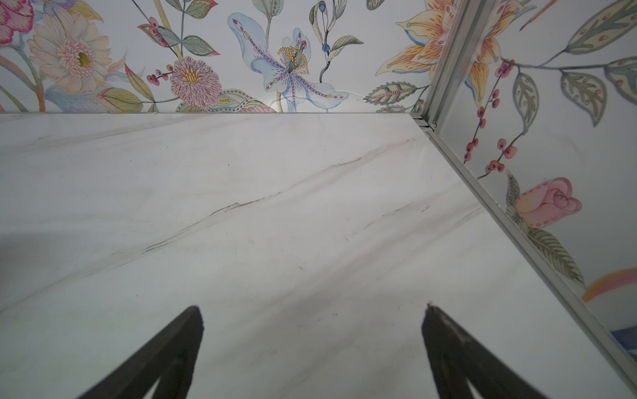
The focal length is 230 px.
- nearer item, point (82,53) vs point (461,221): point (461,221)
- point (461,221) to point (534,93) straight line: 19.0 cm
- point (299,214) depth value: 24.9 cm
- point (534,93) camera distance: 28.8 cm
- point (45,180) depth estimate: 26.2 cm
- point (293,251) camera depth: 21.7 cm
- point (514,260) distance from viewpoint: 22.3 cm
